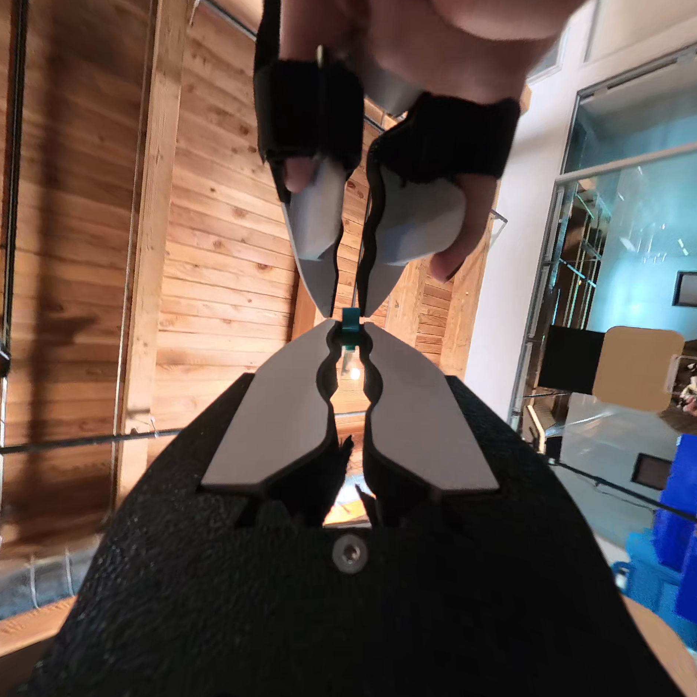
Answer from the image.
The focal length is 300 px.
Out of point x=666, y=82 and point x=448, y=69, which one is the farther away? Point x=666, y=82.
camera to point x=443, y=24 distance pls 6.7 centimeters.
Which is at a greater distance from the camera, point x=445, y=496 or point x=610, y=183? Point x=610, y=183.
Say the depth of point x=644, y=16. 296.9 centimeters.
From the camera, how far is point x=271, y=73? 8.3 centimeters.
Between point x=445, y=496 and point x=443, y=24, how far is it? 10.4 centimeters.
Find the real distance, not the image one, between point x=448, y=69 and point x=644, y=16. 524.3 centimeters.
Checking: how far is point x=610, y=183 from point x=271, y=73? 444.2 centimeters.
